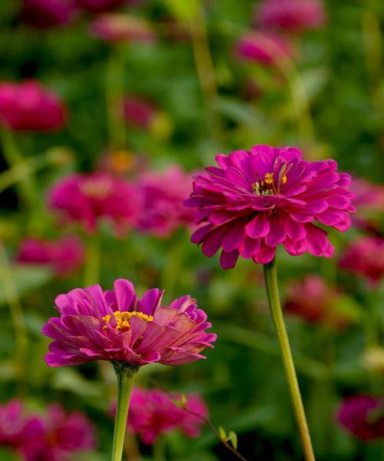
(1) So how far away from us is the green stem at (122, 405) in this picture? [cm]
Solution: about 65.3 centimetres
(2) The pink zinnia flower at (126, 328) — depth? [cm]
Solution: about 65.8 centimetres
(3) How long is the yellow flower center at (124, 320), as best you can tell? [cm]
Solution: about 2.2 centimetres
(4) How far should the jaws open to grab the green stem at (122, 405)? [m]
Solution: about 0.006 metres
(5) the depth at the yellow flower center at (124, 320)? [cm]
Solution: about 67.4 centimetres
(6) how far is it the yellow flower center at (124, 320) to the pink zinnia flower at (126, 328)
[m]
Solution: about 0.016 metres
